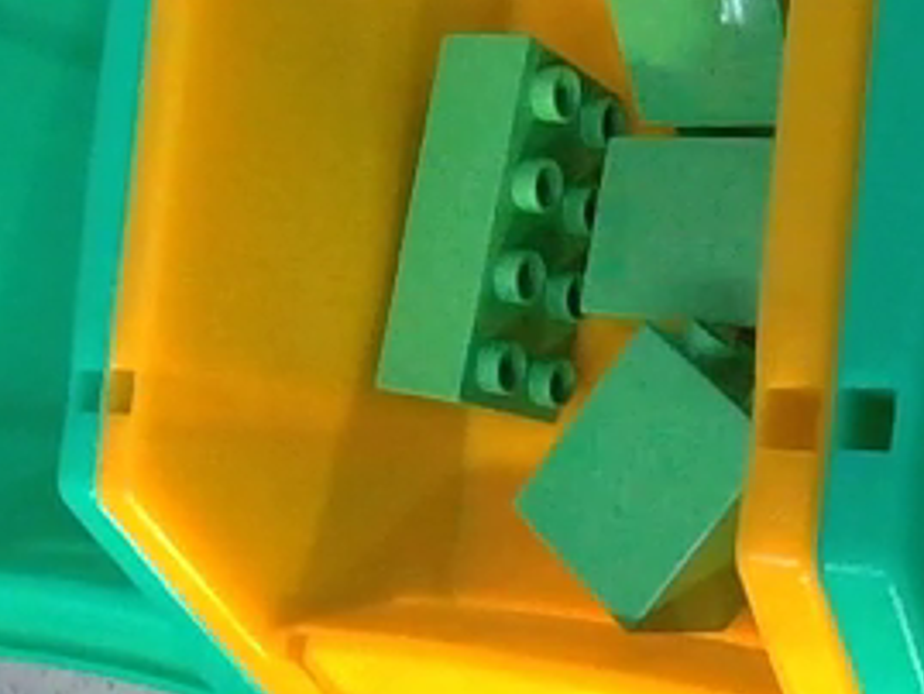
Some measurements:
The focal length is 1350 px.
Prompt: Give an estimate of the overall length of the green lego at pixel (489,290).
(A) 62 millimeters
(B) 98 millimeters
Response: (A) 62 millimeters

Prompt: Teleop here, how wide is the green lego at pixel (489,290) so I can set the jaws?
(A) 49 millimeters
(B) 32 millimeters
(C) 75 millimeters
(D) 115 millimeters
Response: (B) 32 millimeters

